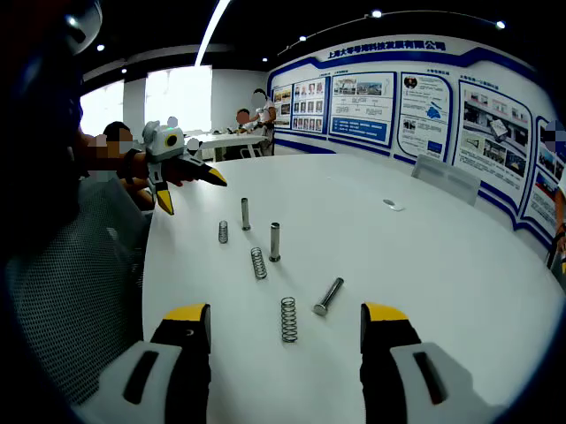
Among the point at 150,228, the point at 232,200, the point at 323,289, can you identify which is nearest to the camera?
the point at 323,289

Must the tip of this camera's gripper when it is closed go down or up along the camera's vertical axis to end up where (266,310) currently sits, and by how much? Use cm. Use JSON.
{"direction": "down", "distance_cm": 4.1}

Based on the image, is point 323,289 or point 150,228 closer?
point 323,289

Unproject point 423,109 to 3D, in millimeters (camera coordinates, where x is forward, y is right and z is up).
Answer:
(1365, 1490, 1182)

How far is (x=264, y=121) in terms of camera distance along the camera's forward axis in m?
2.387

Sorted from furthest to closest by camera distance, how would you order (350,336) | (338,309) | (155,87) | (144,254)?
(155,87) > (144,254) > (338,309) > (350,336)

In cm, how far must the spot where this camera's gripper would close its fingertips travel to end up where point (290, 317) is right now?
7.3

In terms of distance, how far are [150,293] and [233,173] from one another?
541mm

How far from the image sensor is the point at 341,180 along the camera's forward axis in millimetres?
633

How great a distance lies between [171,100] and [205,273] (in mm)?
4651

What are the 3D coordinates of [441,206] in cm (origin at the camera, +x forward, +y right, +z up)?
(51.2, 57.3, 4.4)

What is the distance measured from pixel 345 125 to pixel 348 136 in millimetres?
177

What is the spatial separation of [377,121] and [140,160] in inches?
98.23

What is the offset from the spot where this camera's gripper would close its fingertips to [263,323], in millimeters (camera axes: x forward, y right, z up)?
(48, -28, -49)

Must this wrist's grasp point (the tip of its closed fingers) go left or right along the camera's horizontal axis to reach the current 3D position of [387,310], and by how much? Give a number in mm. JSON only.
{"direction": "right", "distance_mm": 52}

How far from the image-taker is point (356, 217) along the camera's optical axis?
392 mm

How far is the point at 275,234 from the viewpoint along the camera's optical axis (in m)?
0.242

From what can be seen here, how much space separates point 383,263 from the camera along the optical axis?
261mm

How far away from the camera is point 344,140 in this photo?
2547 millimetres

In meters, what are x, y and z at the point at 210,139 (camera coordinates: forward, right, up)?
(2.222, -1.033, 1.074)

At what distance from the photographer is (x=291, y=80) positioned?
319.2cm

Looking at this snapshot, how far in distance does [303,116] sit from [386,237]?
349.3cm

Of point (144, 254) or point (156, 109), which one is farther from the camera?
point (156, 109)

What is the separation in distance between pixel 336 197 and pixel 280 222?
0.205 meters

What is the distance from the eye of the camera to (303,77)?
2852 millimetres

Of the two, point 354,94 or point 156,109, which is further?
point 156,109

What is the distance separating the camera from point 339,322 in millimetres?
175
